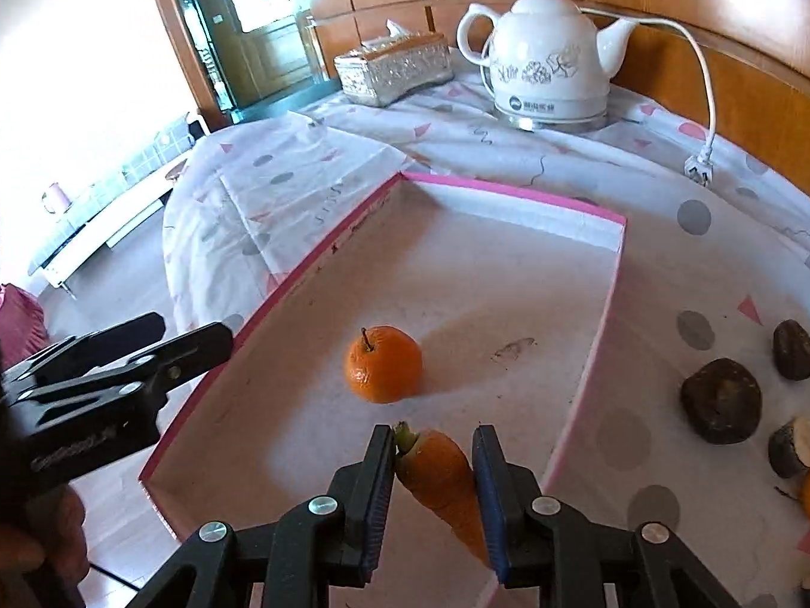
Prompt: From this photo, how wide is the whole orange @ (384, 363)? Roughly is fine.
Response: 4 centimeters

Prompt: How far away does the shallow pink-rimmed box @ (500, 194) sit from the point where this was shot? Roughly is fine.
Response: 25 centimeters

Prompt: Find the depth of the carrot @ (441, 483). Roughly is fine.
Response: 11 centimeters

